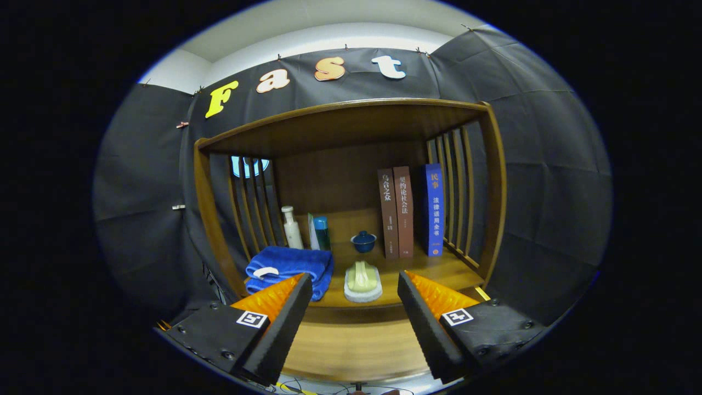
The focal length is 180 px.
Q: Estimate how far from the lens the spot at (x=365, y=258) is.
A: About 473 millimetres.
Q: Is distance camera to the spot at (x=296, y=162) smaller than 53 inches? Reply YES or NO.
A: YES.
